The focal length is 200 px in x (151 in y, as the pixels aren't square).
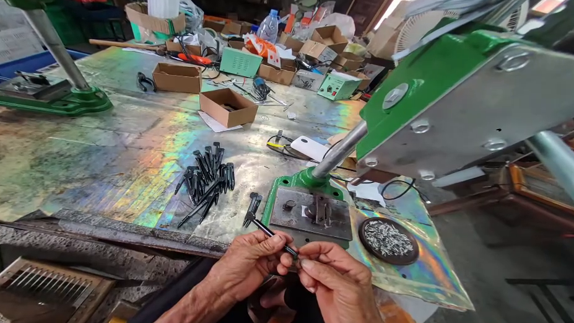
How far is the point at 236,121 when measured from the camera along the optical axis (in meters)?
0.59

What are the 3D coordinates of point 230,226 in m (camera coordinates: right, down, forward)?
(-0.110, 0.168, 0.352)

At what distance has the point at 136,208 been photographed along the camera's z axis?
312 mm

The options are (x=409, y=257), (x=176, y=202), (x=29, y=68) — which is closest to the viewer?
(x=176, y=202)

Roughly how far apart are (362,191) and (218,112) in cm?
47.4

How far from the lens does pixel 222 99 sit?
2.119 feet

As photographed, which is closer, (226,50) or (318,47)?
(226,50)

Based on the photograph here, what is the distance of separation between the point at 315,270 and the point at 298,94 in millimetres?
869

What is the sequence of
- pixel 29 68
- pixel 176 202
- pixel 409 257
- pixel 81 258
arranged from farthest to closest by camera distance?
pixel 29 68 > pixel 81 258 > pixel 409 257 > pixel 176 202

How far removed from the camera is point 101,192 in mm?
315

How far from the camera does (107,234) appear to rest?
0.882 feet

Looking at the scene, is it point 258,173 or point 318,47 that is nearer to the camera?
point 258,173

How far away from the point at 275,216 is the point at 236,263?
0.16m

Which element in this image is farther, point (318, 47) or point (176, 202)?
point (318, 47)

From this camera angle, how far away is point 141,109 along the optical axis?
0.53 m

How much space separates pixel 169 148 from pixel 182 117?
0.540ft

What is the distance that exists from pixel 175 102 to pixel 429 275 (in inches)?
33.62

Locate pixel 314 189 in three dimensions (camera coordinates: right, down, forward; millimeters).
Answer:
(57, 83, 450)

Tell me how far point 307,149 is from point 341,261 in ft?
1.32

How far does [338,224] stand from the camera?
0.38 meters

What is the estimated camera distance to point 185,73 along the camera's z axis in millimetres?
645

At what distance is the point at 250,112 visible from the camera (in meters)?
0.60

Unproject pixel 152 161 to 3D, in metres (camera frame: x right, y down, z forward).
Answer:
(-0.313, -0.001, 0.405)
